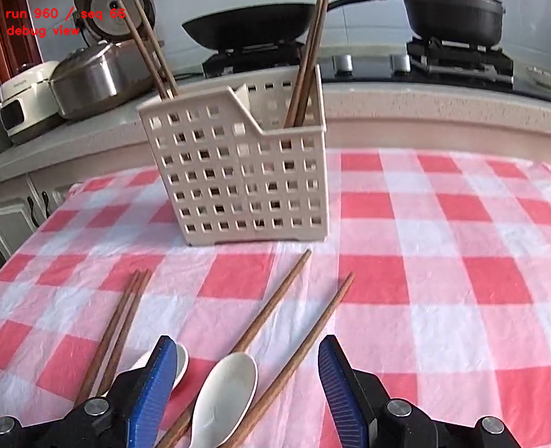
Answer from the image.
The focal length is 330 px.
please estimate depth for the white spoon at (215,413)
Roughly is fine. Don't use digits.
Six inches
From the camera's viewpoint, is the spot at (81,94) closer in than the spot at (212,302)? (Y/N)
N
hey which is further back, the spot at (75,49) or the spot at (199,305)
The spot at (75,49)
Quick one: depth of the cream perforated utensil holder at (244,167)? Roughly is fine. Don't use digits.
Eleven inches
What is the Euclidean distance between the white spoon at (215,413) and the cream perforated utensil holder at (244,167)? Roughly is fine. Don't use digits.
Seven inches
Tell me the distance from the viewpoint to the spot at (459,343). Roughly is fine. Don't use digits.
Seven inches
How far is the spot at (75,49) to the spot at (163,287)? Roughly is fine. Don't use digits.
Forty-nine inches
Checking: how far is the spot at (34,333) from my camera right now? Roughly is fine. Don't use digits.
Ten inches
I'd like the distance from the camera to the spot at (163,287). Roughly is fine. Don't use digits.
Eleven inches
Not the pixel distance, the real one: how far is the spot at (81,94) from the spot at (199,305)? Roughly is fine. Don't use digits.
Twenty-nine inches
